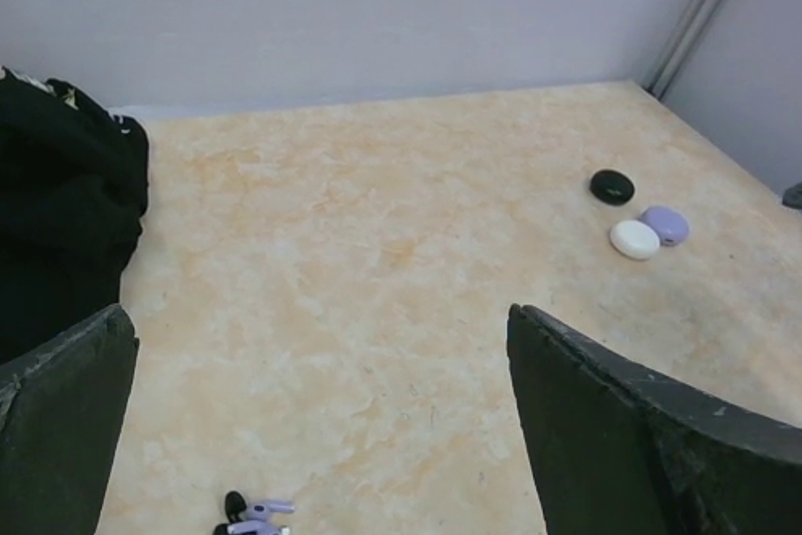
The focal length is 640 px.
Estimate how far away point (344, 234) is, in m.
0.612
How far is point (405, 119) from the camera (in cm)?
77.9
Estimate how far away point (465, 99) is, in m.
0.835
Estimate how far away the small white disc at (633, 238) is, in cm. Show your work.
Physical size ~ 4.7 cm
Edges: (619, 224), (652, 257)
Size in pixels = sqrt((652 - 619)**2 + (257 - 224)**2) = 47 px
Depth = focal length * physical size / size in pixels = 640 * 4.7 / 47 = 64.0 cm
